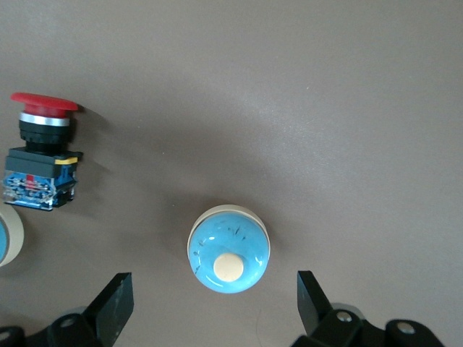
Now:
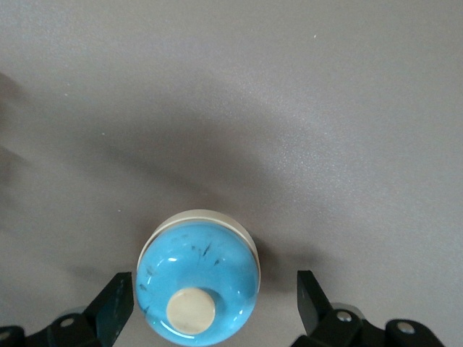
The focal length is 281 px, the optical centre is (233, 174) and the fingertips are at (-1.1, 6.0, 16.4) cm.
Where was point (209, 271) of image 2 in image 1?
[239, 244]
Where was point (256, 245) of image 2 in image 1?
[266, 229]
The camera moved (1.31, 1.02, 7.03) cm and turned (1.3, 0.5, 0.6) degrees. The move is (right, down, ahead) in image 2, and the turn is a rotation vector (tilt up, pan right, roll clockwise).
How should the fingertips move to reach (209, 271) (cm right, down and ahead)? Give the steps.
Same point in image 1: (239, 244)
Lens distortion: small
Corrected for the turn = (239, 244) rotated by (-1.3, -0.5, -0.6) degrees = (237, 251)
Parallax in x = 237 − 209 = 28 px
Pixels from centre = 237 − 233 = 4 px
Depth = (focal length × move right − pixels from centre × move ahead) ÷ parallax = (281 × 1.31 − 4 × 7.03) ÷ 28 = (368.11 − 28.12) ÷ 28 = 339.99 ÷ 28 = 12.1 cm
Right of the camera = (x − centre x) × depth ÷ focal length = (209 − 233) × 12.1 ÷ 281 = -1.0 cm
Down from the camera = (y − centre y) × depth ÷ focal length = (271 − 174) × 12.1 ÷ 281 = 4.2 cm
Offset = (right, down, depth) − fingertips = (-1.0, 4.2, 12.1) − (-1.1, 6.0, 16.4) = (0.1, -1.8, -4.3) cm
Would closing now pinch that exact spot? no
